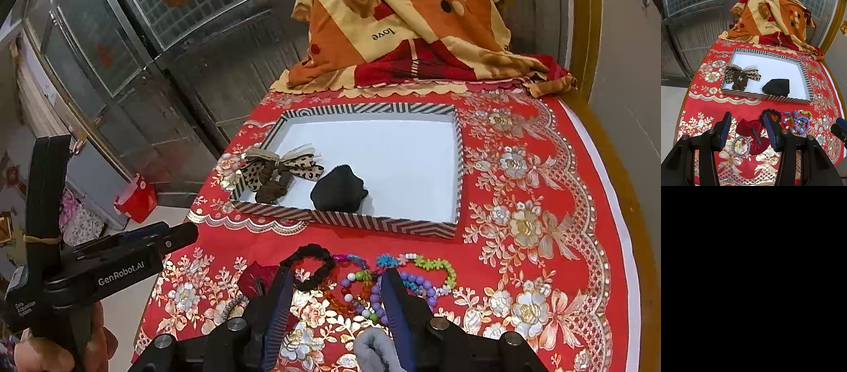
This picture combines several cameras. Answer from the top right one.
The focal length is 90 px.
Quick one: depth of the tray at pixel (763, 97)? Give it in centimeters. approximately 29.2 centimeters
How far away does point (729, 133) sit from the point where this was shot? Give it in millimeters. approximately 235 millimeters
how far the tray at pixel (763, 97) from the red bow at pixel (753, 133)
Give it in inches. approximately 4.7 inches
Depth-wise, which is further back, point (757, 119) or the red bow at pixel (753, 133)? point (757, 119)
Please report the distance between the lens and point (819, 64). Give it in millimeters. approximately 493 millimeters
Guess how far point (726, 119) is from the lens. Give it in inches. approximately 3.9 inches
